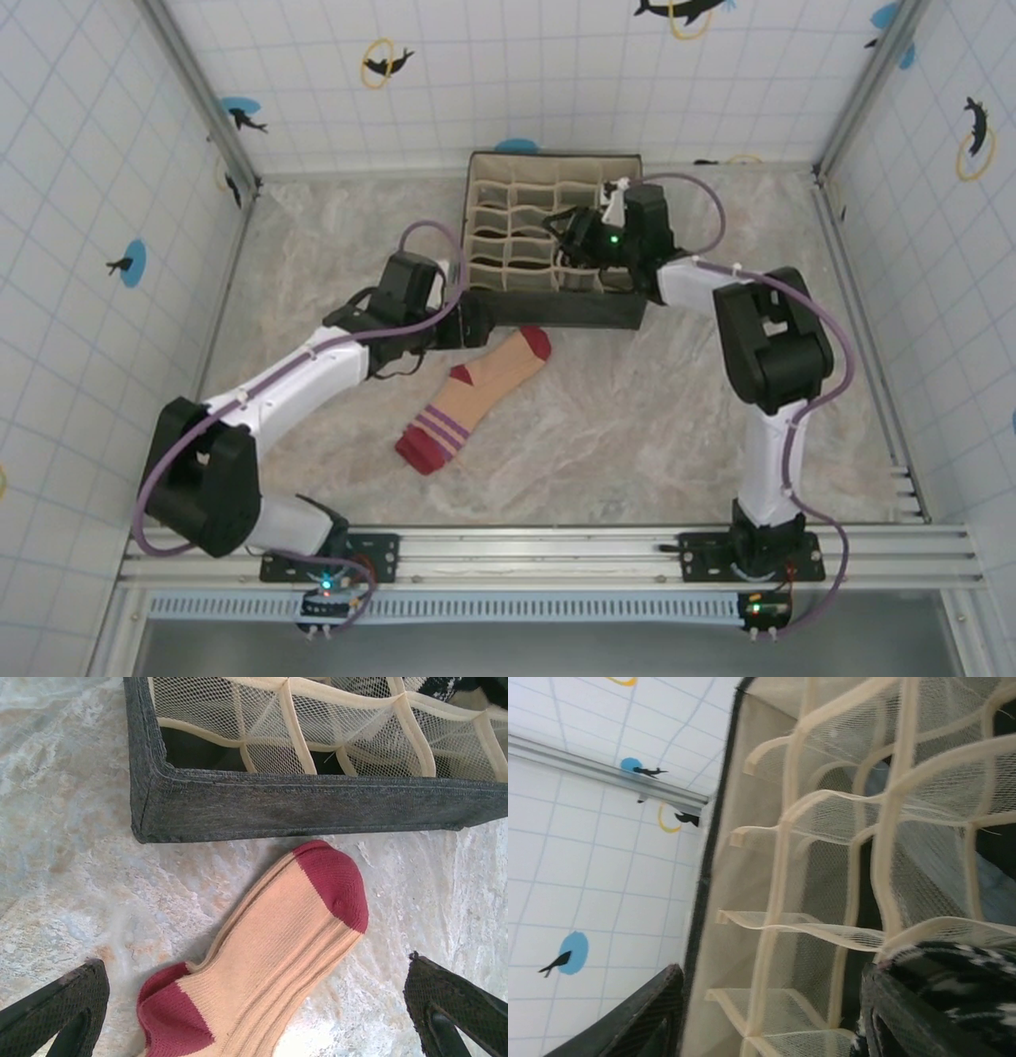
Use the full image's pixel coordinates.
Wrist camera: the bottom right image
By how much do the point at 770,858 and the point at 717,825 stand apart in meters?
0.05

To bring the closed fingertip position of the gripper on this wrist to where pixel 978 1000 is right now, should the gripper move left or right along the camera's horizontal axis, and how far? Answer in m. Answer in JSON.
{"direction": "right", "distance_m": 0.060}

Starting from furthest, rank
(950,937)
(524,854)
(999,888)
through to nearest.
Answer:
(524,854), (999,888), (950,937)

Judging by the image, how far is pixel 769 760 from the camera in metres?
0.25

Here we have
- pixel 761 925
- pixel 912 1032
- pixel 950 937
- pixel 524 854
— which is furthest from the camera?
pixel 524 854

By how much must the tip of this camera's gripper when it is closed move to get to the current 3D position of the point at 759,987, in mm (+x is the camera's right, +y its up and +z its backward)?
(-5, -37, -90)

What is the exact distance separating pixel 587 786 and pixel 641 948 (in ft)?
1.20

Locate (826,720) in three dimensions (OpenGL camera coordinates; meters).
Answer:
(0.036, 0.088, -0.185)

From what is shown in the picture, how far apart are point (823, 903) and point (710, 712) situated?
0.35 m

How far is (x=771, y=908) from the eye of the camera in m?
0.19

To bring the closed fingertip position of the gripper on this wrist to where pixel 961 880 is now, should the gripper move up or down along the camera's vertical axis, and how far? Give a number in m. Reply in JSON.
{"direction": "up", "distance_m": 0.028}

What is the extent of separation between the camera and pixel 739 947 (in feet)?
0.80

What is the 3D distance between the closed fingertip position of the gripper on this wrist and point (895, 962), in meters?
0.04

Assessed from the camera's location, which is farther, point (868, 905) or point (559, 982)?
point (559, 982)

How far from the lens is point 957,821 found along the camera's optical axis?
149 millimetres

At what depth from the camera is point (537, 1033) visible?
1.906ft

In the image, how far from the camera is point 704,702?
416 mm

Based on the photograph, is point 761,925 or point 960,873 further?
point 761,925

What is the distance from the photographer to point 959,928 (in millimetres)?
105

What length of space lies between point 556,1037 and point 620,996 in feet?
0.41

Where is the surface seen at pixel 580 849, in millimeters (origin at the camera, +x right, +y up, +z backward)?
(-381, 38, -637)

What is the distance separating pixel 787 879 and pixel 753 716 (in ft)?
0.51

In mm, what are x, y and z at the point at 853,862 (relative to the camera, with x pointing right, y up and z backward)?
(63, 4, -221)

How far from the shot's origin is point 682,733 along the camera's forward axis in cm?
49.7

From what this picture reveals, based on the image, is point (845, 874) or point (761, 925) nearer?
point (761, 925)

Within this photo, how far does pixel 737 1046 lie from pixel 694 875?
0.54 metres

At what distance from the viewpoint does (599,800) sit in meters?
0.66
